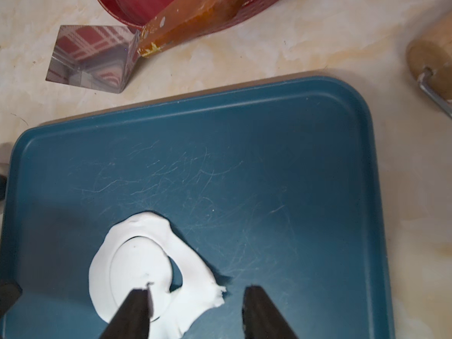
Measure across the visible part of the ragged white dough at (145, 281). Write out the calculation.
Real size ≈ 10.3 cm
Opposite edges: (107, 234), (185, 331)
Size in pixels = sqrt((185 - 107)^2 + (331 - 234)^2) = 124 px
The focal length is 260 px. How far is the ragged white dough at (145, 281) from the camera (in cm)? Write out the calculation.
Distance from the camera = focal length * real size / size in pixels = 260 * 10.3 / 124 = 21.6 cm
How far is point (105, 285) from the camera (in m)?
0.231
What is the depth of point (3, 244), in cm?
30.0
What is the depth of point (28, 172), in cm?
31.5
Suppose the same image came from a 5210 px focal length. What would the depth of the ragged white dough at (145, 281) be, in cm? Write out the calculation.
Distance from the camera = focal length * real size / size in pixels = 5210 * 10.3 / 124 = 432.8 cm
